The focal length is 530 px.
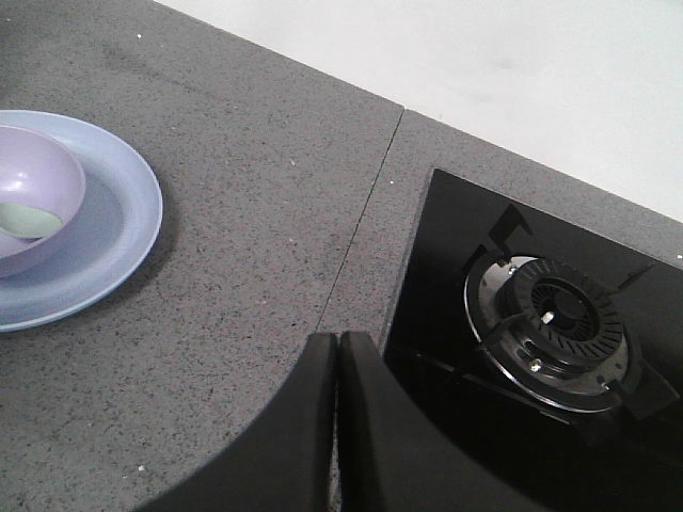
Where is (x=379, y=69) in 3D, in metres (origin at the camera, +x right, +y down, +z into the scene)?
(0.050, -0.219, 0.681)

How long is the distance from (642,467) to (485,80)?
1.459 feet

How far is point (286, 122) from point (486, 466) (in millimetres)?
418

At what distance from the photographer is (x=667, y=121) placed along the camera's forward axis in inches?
24.44

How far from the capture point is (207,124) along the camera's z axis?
1.909 ft

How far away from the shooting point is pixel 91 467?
0.339 metres

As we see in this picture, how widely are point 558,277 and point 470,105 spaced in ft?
0.880

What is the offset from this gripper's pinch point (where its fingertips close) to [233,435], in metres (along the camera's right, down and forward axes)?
(-0.076, 0.110, 0.256)

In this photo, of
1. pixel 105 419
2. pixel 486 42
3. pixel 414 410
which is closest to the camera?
pixel 414 410

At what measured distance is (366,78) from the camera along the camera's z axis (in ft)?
2.280

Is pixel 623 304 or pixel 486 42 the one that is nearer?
pixel 623 304

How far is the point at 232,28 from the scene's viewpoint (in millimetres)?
701

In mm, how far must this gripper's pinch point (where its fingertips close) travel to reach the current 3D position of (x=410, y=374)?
336

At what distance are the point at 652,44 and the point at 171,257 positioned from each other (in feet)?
1.783

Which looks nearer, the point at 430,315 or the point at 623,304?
the point at 430,315

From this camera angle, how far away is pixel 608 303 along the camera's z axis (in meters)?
0.514

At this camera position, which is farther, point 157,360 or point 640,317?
point 640,317

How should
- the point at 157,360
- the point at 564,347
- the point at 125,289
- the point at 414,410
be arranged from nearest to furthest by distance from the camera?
1. the point at 414,410
2. the point at 157,360
3. the point at 125,289
4. the point at 564,347

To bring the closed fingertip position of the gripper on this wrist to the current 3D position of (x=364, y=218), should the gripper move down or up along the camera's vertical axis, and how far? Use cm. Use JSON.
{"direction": "up", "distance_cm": 5.2}

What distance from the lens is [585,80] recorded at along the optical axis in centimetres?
61.5

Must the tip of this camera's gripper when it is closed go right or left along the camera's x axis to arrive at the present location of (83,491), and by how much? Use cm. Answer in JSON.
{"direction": "left", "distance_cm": 15.9}

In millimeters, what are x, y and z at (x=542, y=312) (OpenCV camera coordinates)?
(191, 69, 500)

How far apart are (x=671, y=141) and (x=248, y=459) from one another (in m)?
0.715

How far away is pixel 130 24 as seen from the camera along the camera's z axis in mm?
660

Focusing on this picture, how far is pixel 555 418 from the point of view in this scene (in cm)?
45.1

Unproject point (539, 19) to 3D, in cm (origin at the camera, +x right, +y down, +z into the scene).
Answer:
(21.9, -24.2, 58.5)

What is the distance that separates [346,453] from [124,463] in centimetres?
30.3
